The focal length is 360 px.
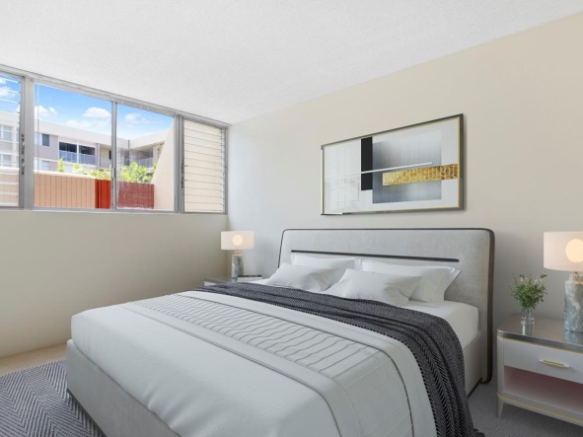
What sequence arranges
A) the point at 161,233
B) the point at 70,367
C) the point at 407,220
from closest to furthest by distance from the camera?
the point at 70,367
the point at 407,220
the point at 161,233

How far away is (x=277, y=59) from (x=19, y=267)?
3039 millimetres

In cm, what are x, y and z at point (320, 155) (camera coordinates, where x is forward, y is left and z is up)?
(410, -30, 70)

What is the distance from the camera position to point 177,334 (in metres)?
1.82

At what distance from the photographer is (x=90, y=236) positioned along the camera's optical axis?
12.0 ft

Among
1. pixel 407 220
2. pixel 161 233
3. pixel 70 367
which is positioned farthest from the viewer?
pixel 161 233

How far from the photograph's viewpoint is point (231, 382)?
133cm

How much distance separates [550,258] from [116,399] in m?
2.58

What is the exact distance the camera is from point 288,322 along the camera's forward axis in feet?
6.73

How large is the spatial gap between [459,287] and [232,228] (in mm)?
3116

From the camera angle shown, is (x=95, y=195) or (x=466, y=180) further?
(x=95, y=195)

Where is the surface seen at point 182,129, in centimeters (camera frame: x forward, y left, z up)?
(468, 144, 115)

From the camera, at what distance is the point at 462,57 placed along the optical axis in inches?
125

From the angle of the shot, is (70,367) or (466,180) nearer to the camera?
(70,367)

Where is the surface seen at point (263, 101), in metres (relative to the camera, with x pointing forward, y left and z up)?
(4.25, 0.34, 1.35)

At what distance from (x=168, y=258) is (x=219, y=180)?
1.40 meters

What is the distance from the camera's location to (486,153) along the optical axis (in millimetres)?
3036

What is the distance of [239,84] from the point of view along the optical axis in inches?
147

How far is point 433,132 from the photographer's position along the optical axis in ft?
10.7

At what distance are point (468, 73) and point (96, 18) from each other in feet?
9.45

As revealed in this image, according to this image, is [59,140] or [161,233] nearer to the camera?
[59,140]

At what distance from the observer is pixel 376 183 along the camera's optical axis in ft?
12.0

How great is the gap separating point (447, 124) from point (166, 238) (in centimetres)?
326
